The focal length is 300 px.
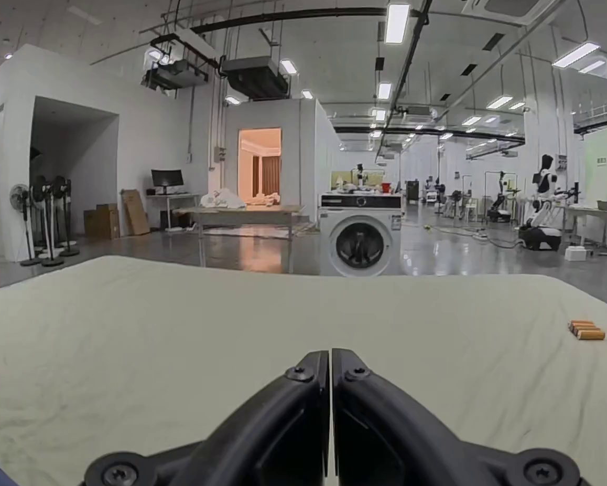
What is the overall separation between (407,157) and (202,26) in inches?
235.42

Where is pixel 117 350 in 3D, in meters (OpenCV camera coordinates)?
(-0.389, 0.226, 0.524)

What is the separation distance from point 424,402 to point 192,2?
768.7 centimetres

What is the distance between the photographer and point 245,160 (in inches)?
297.72

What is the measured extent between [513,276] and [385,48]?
8624 mm

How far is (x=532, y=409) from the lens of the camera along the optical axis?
31.3 cm

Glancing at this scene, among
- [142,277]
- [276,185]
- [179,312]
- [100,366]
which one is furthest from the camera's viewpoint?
[276,185]

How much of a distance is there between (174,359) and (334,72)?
9.50 meters

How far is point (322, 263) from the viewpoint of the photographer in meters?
2.19

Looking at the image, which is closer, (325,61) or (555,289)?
(555,289)

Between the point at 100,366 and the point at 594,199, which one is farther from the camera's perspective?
the point at 594,199

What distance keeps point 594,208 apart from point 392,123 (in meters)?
5.89

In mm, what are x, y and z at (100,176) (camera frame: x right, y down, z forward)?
(-4035, -1218, 4961)

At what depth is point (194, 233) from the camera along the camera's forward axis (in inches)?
228.58

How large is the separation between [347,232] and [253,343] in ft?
5.52

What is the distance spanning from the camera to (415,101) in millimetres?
9152

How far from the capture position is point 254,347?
588mm

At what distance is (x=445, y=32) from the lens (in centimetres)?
582.0

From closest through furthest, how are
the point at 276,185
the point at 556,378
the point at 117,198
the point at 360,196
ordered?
the point at 556,378, the point at 360,196, the point at 117,198, the point at 276,185

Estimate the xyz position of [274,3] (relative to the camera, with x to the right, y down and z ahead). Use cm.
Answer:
(-75.6, -493.5, 488.5)

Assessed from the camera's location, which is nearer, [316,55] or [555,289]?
[555,289]

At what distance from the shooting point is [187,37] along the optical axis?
3861 mm

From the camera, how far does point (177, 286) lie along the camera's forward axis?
3.082 ft
